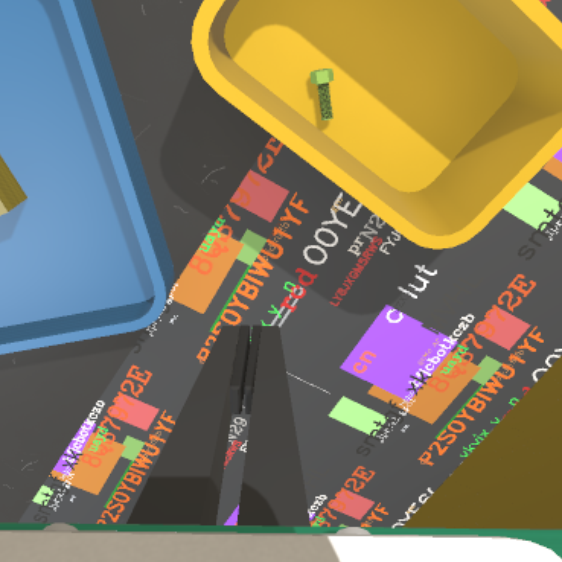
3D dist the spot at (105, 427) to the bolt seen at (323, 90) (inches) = 10
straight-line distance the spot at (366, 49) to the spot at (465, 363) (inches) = 8
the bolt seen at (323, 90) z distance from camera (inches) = 10
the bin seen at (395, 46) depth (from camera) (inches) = 10
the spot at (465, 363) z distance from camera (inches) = 13
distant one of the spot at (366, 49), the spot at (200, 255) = spot at (200, 255)
